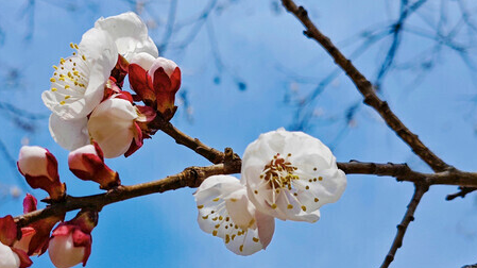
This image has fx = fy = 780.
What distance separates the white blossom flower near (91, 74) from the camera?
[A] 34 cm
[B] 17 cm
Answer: B
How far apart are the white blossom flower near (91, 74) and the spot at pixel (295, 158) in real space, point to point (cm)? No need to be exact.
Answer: 5 cm
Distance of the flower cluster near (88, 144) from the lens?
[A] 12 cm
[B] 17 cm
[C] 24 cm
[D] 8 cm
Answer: B
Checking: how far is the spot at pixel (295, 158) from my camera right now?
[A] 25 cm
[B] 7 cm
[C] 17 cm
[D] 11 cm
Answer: C
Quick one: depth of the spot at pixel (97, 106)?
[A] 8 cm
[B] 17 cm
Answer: B
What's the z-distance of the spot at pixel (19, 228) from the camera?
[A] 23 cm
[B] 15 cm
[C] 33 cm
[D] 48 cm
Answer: B
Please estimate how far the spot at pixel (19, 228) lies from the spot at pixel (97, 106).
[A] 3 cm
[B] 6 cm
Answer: A
